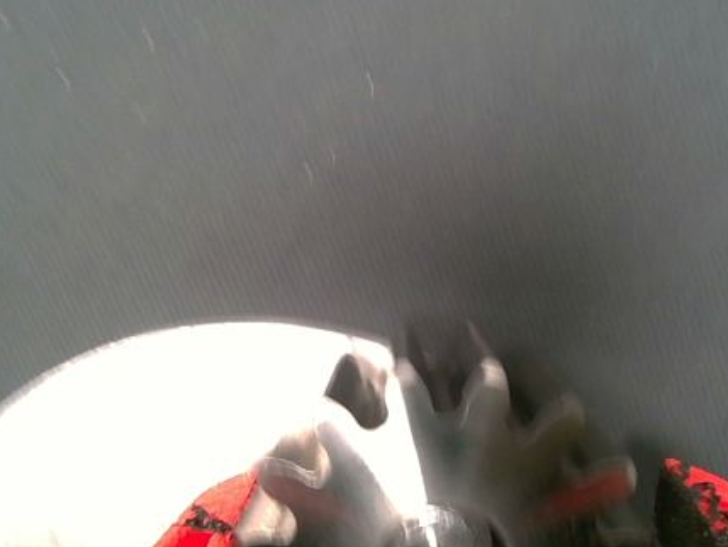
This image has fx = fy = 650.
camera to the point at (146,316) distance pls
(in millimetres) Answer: The point at (146,316) sits about 108 mm away.
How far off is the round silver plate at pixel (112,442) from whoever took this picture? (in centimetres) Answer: Looks like 10.4 cm.
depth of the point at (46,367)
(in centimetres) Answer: Estimated at 11.0 cm.
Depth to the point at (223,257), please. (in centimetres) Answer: Estimated at 10.7 cm.
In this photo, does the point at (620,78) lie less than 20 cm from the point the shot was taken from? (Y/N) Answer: Y
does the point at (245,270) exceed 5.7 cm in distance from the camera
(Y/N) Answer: Y
